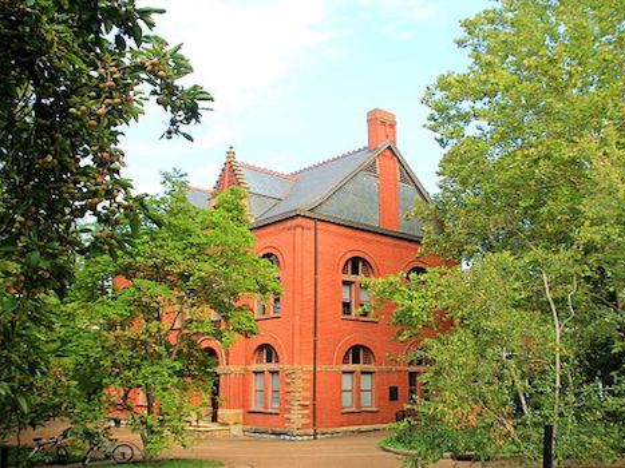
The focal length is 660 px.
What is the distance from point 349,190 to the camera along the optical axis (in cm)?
3104

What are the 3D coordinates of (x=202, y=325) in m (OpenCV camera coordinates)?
(-3.08, 2.58, 18.71)

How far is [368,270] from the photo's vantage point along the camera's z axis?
101 ft

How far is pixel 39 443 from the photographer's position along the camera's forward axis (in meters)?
20.7

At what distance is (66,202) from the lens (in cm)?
422

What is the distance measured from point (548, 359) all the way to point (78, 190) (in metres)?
8.41

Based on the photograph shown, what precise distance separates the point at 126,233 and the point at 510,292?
317 inches

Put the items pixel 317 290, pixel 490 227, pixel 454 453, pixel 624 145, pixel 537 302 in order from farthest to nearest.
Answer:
pixel 317 290 → pixel 490 227 → pixel 624 145 → pixel 537 302 → pixel 454 453

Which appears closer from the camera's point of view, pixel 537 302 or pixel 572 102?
pixel 537 302

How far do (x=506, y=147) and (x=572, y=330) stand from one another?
34.7 ft

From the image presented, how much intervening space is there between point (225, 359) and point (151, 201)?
567 inches

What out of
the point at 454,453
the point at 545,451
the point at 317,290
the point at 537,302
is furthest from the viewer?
the point at 317,290

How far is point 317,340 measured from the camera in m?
28.0

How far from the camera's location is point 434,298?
63.4 ft

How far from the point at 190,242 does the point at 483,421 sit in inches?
425

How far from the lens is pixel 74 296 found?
1804 cm

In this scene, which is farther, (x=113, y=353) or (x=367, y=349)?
(x=367, y=349)

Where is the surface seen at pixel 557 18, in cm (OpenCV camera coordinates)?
(790, -698, 2082)

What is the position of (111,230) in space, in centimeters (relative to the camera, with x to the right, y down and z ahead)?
(-126, -2, 422)

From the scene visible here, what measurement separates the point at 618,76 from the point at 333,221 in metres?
13.5

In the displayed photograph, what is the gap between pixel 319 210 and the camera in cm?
2920

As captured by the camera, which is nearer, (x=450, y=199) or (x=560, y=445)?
(x=560, y=445)

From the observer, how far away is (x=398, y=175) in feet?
110
